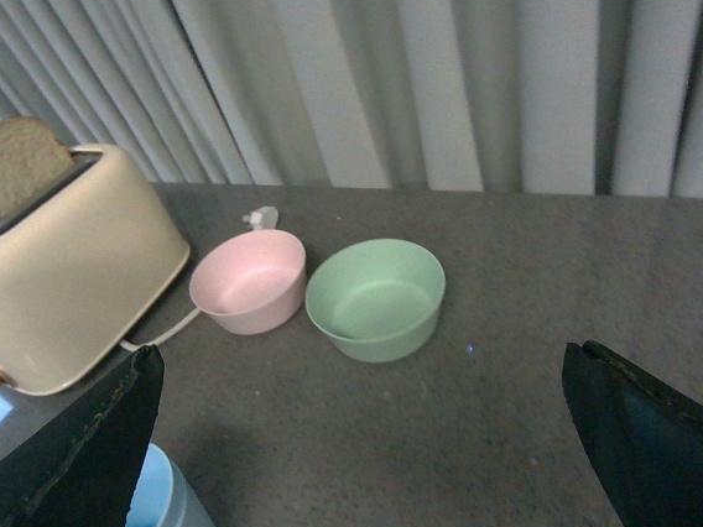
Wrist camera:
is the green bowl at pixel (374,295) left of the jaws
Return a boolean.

false

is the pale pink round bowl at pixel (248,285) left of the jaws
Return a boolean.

true

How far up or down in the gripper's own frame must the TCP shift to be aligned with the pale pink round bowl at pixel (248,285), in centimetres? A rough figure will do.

23 down

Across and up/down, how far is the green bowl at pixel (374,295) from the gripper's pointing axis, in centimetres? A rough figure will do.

5 right; 21 down

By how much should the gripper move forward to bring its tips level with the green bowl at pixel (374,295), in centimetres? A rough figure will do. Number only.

31

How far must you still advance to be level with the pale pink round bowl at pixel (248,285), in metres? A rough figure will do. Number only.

0.36

